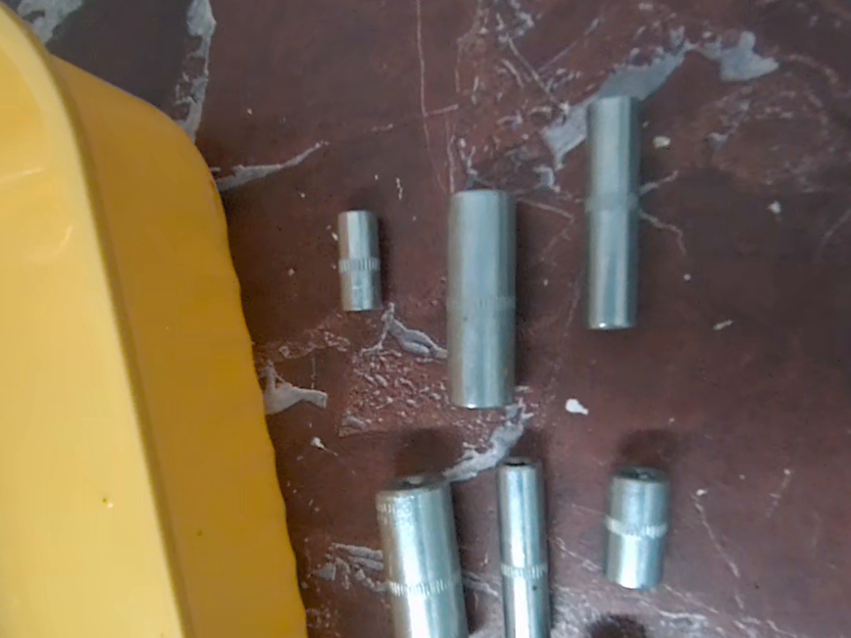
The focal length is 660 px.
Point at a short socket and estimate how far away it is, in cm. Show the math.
Location: (418, 504)
Endpoints: (387, 581), (460, 571)
Apparent span = √((460 − 387)² + (581 − 571)²) = 74 px
Real span ≈ 1.9 cm
Distance = focal length × real span / apparent span = 660 × 1.9 / 74 = 16.9 cm
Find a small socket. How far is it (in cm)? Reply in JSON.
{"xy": [359, 243], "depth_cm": 17.3}
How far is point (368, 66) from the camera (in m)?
0.17
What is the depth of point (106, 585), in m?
0.23
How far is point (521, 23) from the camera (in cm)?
16.0
